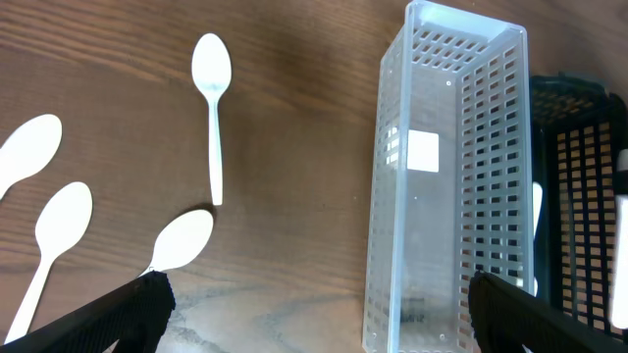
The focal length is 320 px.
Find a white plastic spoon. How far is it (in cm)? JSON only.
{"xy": [31, 145], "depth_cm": 27.9}
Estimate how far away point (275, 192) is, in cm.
32.2
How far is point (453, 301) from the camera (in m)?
0.347
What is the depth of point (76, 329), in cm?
6.3
